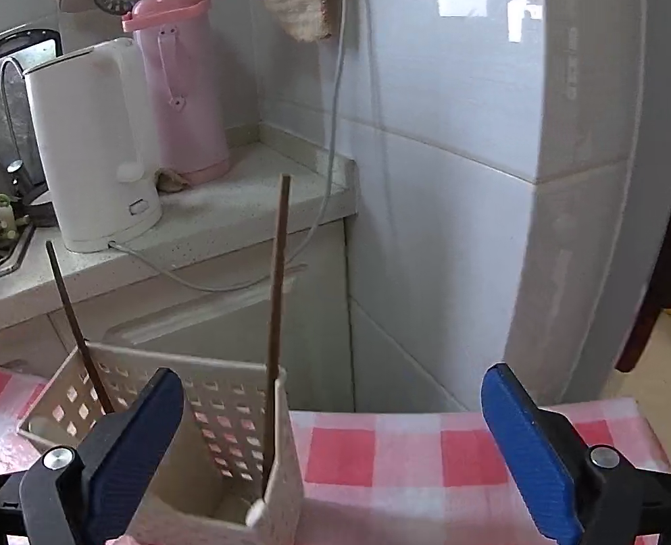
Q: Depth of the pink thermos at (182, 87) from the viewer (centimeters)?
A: 55.1 cm
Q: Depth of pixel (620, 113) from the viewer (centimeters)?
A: 32.3 cm
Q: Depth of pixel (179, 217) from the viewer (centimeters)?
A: 53.3 cm
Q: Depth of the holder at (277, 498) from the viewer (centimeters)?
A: 20.8 cm
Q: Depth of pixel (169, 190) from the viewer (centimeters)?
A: 61.9 cm
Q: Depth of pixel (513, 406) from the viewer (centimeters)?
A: 9.3 cm
